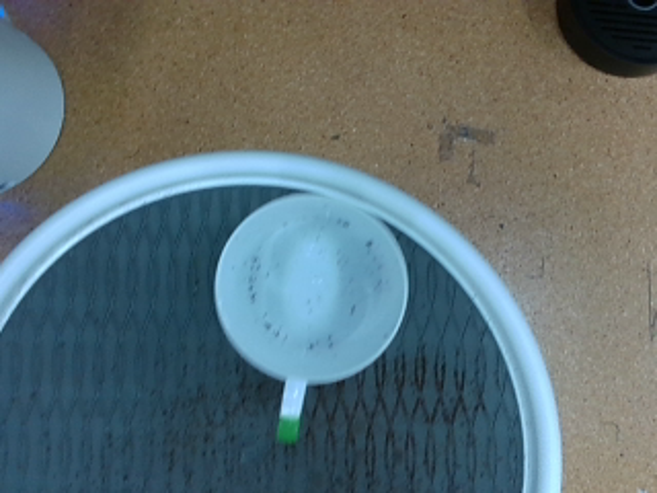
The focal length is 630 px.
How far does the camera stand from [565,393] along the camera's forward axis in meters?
0.489

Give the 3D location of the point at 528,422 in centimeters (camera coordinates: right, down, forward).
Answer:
(9.3, 8.6, 31.0)

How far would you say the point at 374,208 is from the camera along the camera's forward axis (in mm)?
315

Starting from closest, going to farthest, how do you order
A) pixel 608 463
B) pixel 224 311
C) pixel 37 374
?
1. pixel 224 311
2. pixel 37 374
3. pixel 608 463

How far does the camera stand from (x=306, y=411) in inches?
12.33

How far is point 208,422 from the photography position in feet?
1.021

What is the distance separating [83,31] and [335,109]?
21.0cm

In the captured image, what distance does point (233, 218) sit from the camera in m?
0.318

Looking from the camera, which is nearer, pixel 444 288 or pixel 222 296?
pixel 222 296

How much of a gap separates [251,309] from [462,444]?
0.124m

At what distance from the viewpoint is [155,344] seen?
1.028 feet

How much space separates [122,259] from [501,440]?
0.208 metres

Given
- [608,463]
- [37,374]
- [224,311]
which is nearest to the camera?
[224,311]

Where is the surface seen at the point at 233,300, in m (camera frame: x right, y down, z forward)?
(-0.044, 0.023, 0.264)

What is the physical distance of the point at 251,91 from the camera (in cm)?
50.4

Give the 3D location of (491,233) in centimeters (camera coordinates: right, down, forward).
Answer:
(12.1, -1.0, 49.9)

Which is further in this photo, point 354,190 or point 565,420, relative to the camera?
point 565,420

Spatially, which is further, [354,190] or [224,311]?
[354,190]

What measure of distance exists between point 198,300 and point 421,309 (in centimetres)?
11.3

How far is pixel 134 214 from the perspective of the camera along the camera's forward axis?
31.4 cm

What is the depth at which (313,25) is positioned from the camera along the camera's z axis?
51.0 cm

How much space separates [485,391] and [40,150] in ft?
1.225

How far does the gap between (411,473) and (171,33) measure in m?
0.382
